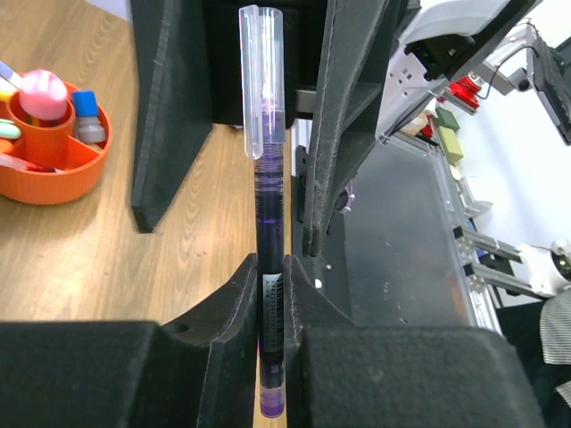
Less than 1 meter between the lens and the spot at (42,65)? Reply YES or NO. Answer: YES
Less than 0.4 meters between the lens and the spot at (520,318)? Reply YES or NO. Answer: NO
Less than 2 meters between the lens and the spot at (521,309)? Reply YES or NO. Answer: YES
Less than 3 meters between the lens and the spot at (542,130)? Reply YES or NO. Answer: YES
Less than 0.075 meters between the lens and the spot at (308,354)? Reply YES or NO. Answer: YES
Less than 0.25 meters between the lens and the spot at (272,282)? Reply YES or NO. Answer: YES
